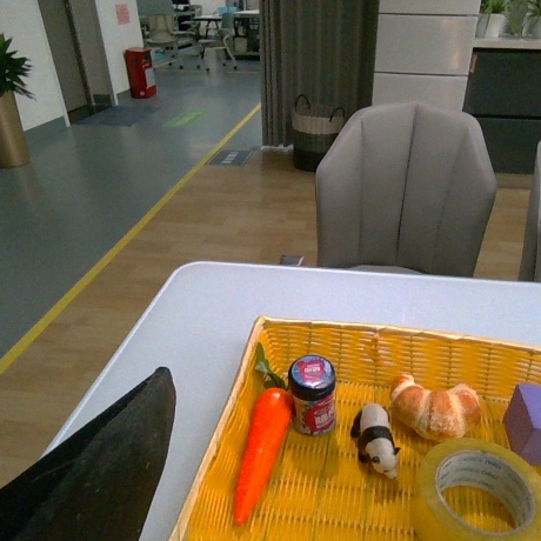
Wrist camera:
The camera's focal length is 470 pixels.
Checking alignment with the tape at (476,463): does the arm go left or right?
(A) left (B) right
(B) right

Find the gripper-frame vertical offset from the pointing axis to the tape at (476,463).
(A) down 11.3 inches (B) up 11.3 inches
(A) down 11.3 inches

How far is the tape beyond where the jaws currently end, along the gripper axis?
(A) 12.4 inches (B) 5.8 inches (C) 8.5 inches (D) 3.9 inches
(C) 8.5 inches

